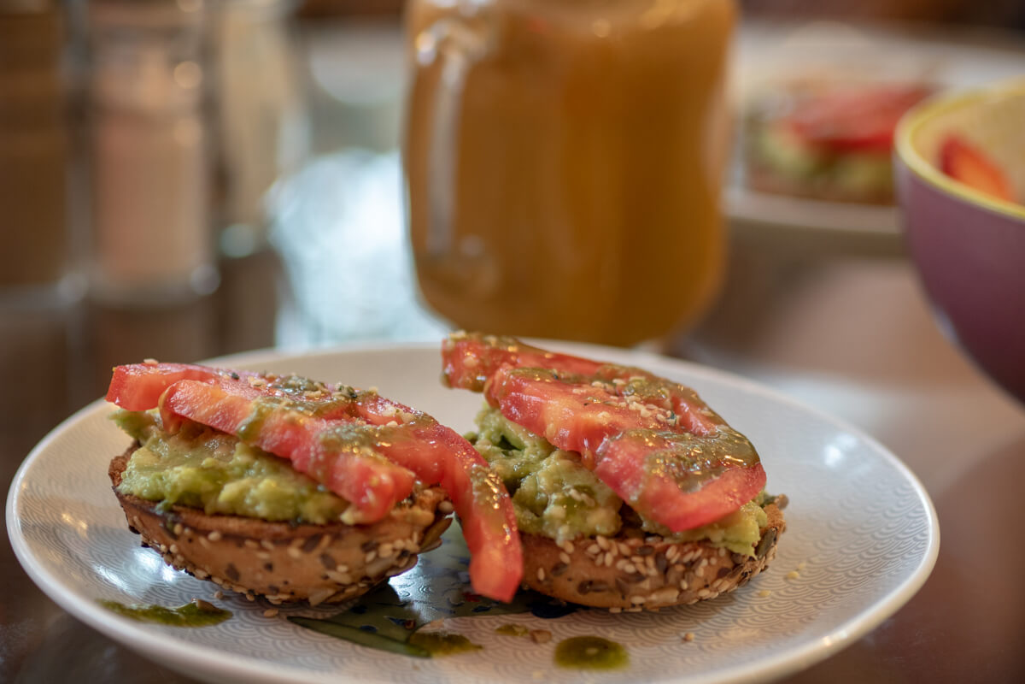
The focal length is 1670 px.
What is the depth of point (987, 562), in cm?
45.9
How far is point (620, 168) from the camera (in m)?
0.526
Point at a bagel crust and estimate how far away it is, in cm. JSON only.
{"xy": [286, 545], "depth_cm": 36.8}
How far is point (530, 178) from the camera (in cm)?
52.3
